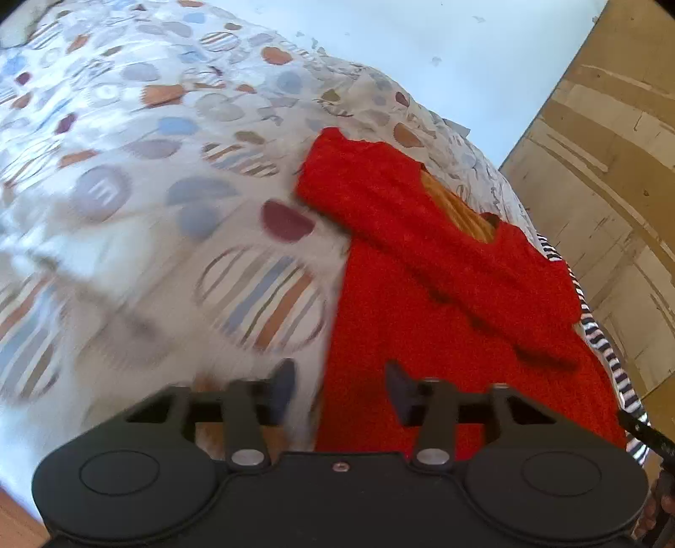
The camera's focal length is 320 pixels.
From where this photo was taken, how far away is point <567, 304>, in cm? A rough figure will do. approx. 39 centimeters
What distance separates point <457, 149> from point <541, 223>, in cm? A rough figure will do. approx. 73 centimeters
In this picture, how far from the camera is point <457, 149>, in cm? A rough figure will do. approx. 67 centimeters
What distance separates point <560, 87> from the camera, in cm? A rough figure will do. approx. 106 centimeters
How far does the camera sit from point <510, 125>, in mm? approx. 1300 millimeters
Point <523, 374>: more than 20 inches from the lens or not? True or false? false
